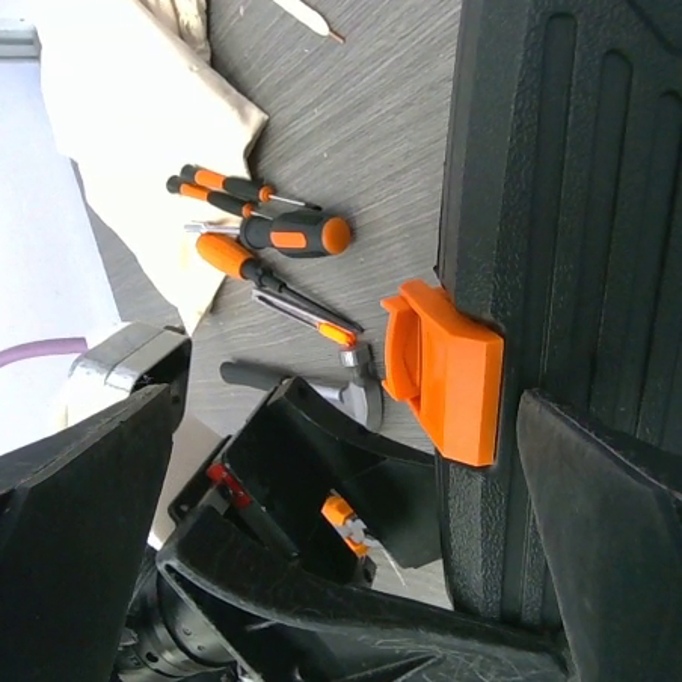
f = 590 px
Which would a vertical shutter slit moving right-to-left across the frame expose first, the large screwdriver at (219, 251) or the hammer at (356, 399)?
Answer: the hammer
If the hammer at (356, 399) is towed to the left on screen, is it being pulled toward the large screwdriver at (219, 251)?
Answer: yes
